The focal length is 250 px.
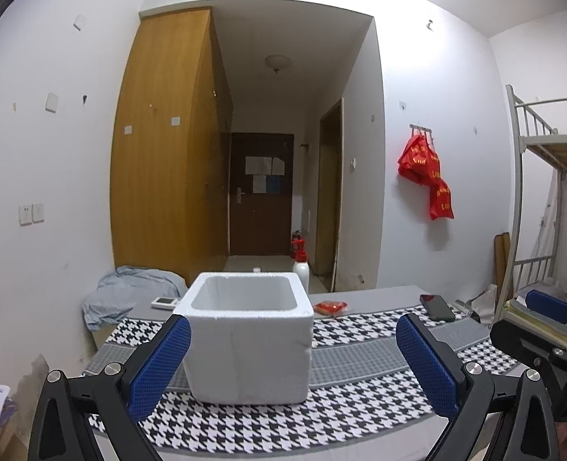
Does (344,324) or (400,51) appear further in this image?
(400,51)

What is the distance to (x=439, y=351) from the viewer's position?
2.81 inches

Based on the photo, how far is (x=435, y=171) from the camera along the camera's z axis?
4.645 ft

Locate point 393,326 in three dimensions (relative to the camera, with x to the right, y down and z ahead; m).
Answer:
(0.270, 0.235, 0.533)

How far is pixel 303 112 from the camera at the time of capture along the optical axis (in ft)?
13.001

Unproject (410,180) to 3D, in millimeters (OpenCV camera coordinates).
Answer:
(862, -352, 1515)

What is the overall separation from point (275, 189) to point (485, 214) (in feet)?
10.343

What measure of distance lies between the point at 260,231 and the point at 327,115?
2227 mm

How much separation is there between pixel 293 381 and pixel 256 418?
0.081m

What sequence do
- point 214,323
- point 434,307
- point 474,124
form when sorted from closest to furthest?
point 214,323
point 434,307
point 474,124

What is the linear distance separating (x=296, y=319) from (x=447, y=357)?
0.763 feet

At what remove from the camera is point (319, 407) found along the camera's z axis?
303mm

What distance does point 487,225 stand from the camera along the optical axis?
5.519 ft

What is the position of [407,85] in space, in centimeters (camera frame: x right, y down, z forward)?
(89.7, -108.5, 142.8)

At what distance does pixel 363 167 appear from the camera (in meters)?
1.848

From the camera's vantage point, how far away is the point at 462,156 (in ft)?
5.103

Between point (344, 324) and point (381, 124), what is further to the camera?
point (381, 124)

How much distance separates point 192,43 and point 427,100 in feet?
5.849

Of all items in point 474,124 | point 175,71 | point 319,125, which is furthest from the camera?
point 319,125

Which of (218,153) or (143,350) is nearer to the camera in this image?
(143,350)

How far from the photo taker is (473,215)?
1.639 meters

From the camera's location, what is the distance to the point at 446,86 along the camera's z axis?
146.0 centimetres

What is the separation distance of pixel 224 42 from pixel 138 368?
272.4 cm
